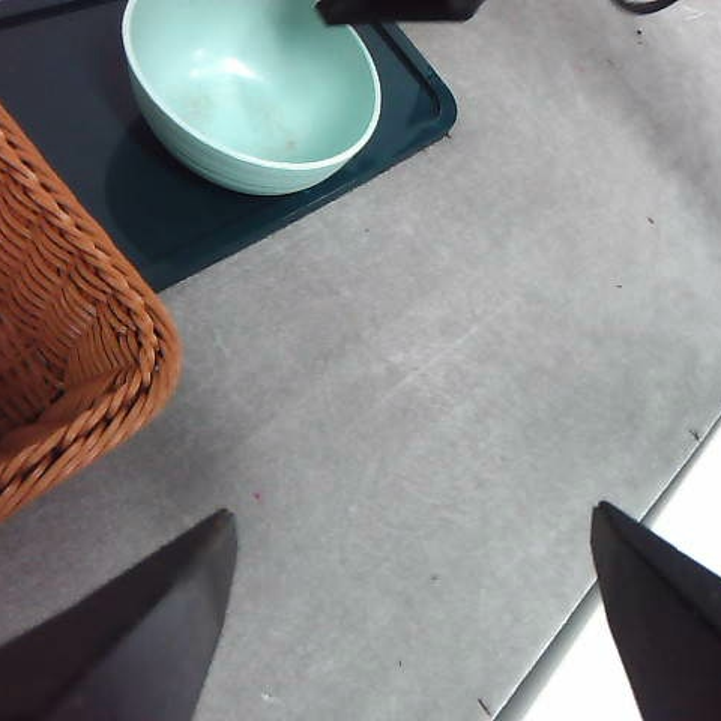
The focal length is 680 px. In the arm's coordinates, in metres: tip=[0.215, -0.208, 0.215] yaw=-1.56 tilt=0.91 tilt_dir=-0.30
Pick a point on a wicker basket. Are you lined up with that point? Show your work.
Wicker basket: pixel (53, 344)
Where the gripper would land if it went straight down: (247, 641)
Gap right in the picture: about -0.094 m
Gap up in the picture: about 0.104 m
Picture right, in the arm's axes = (cos(yaw), sin(yaw)) = (cos(-1.56), sin(-1.56)) = (0.011, -1.000)
Picture up, in the arm's axes = (-sin(yaw), cos(yaw)) = (1.000, 0.011)
Move = gap right * picture right + gap up * picture up = -0.094 * (0.011, -1.000) + 0.104 * (1.000, 0.011) = (0.103, 0.095) m
Goal = tip + move = (0.215, -0.208) + (0.103, 0.095) = (0.318, -0.113) m
Length of the move = sqrt(0.103^2 + 0.095^2) = 0.140 m
Lined up (within 0.02 m)? 0.140 >= 0.02, so no
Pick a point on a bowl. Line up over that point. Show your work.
Bowl: pixel (260, 93)
Where the gripper would land if it went straight down: (247, 641)
Gap right in the picture: about -0.030 m
Gap up in the picture: about 0.280 m
Picture right, in the arm's axes = (cos(yaw), sin(yaw)) = (cos(-1.56), sin(-1.56)) = (0.011, -1.000)
Picture up, in the arm's axes = (-sin(yaw), cos(yaw)) = (1.000, 0.011)
Move = gap right * picture right + gap up * picture up = -0.030 * (0.011, -1.000) + 0.280 * (1.000, 0.011) = (0.280, 0.033) m
Goal = tip + move = (0.215, -0.208) + (0.280, 0.033) = (0.495, -0.175) m
Length of the move = sqrt(0.280^2 + 0.033^2) = 0.282 m
Lined up already (within 0.02 m)? 0.282 >= 0.02, so no
